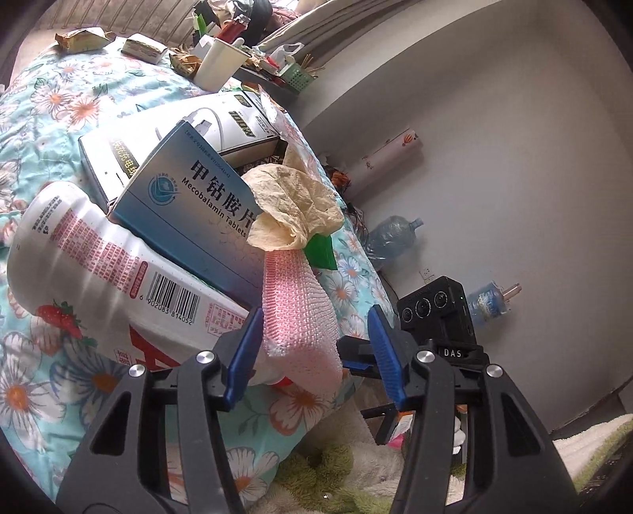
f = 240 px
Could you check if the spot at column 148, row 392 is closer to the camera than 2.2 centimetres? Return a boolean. false
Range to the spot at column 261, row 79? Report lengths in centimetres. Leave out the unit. 90.9
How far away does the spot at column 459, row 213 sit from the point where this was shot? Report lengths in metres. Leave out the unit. 1.540
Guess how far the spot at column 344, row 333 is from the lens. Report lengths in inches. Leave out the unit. 11.0
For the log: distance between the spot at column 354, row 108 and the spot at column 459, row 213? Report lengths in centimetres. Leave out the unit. 104.3
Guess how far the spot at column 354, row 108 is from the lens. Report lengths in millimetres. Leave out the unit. 1368
